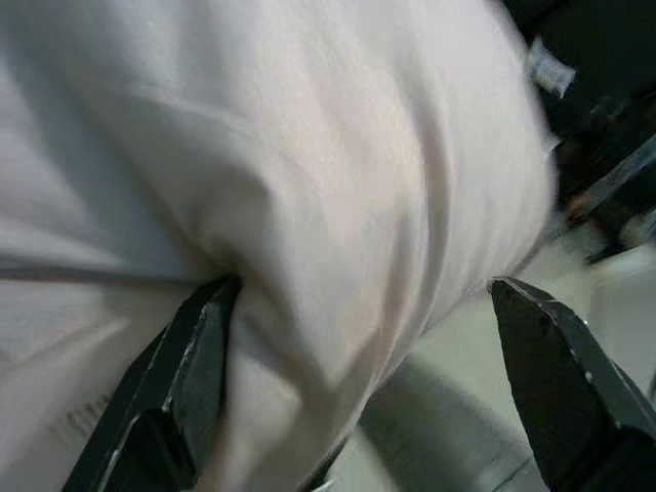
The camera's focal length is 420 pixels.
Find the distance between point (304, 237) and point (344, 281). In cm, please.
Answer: About 1.7cm.
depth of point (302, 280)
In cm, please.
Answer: About 8.4cm.
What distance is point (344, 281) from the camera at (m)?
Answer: About 0.093m.
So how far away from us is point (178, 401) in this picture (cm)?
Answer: About 7.0cm.
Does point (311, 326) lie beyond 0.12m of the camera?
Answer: No.
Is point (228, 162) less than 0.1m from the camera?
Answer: Yes.
